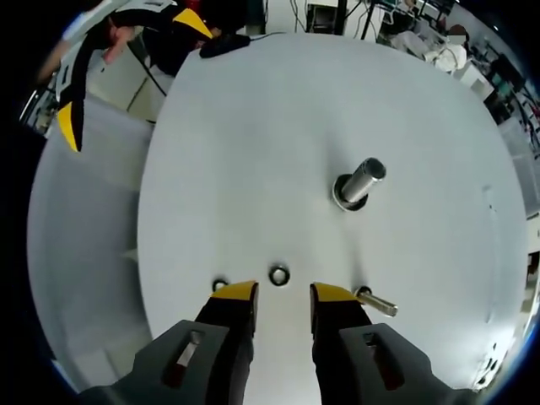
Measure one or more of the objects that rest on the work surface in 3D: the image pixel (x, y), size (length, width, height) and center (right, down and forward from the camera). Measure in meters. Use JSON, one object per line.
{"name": "large metal bolt", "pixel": [350, 192], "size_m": [0.032, 0.023, 0.065], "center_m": [0.067, -0.011, 0.132]}

